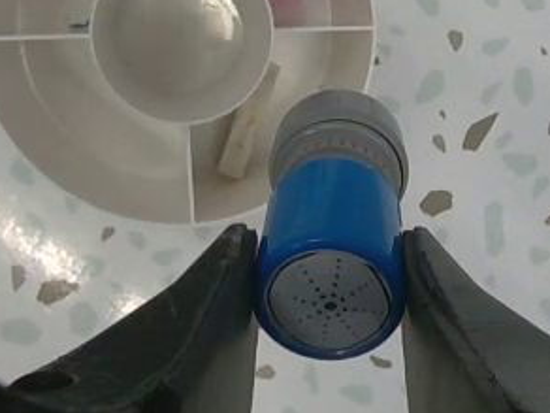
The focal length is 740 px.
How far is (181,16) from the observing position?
1.074 ft

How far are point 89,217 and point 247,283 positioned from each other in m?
0.275

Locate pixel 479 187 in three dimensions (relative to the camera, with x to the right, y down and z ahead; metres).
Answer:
(0.114, -0.011, 0.408)

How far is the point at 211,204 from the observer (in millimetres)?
302

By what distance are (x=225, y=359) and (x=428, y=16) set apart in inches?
13.05

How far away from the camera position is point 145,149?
32.2 centimetres

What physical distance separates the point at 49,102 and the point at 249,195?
3.48 inches

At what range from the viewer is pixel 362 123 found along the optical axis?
15.8 centimetres

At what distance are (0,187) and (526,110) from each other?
0.278 m

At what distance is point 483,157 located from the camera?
0.404 m

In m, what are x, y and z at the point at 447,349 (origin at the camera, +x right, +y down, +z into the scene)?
(0.019, 0.016, 0.082)

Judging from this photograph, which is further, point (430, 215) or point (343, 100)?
point (430, 215)

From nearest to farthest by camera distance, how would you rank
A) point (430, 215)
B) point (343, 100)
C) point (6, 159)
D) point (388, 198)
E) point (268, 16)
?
point (388, 198)
point (343, 100)
point (268, 16)
point (6, 159)
point (430, 215)

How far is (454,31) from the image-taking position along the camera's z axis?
1.259ft

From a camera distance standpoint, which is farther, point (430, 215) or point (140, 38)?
point (430, 215)

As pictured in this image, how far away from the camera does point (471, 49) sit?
38.8 cm

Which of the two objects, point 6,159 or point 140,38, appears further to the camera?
point 6,159

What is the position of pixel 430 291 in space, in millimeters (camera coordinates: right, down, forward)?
(22, 12, 103)

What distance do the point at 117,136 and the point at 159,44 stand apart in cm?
4.5

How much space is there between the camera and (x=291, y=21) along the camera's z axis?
0.319m

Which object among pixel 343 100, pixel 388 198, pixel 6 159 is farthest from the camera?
pixel 6 159

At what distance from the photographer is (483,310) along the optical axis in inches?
3.68
